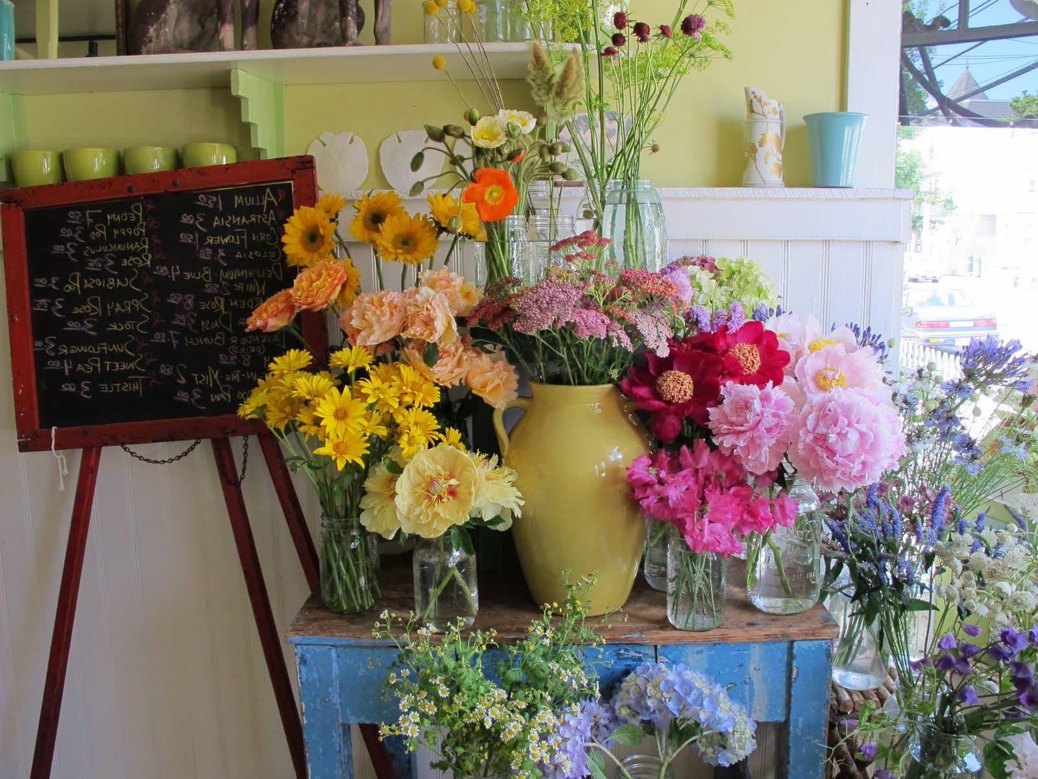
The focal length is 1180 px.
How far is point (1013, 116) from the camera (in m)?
2.187
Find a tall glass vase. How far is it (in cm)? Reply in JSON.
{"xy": [788, 559], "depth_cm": 175.1}
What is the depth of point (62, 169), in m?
2.148
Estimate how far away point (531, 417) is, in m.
1.708
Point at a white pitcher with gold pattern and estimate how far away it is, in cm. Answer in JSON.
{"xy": [763, 140], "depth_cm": 205.0}
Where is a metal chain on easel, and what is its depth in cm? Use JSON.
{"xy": [189, 452], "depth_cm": 222.9}
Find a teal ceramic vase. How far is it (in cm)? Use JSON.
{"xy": [835, 147], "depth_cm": 204.2}
